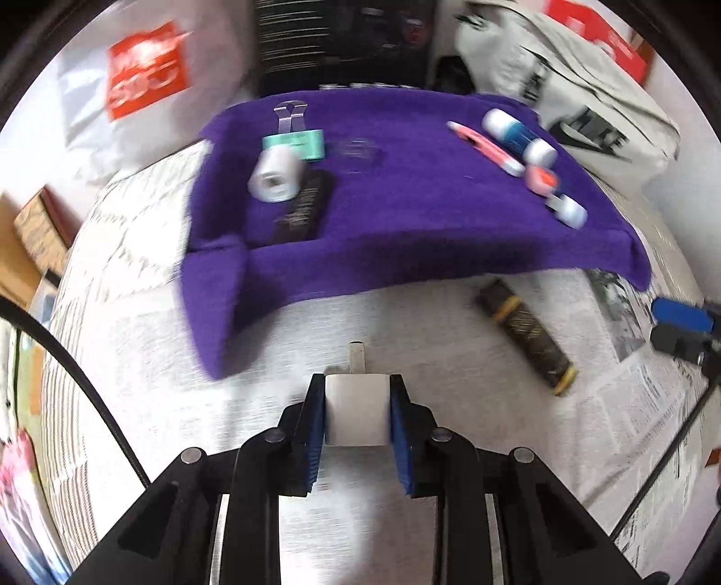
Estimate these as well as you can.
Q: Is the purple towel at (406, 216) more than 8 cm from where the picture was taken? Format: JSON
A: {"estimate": true}
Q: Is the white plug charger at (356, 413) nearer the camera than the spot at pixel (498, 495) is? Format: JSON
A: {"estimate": false}
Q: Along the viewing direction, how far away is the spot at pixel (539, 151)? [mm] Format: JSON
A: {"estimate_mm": 185}
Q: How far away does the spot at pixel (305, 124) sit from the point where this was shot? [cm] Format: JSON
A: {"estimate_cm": 21.4}
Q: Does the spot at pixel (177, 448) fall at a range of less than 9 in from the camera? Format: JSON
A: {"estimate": true}
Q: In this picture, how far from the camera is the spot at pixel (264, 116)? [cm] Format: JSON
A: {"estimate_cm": 20.1}
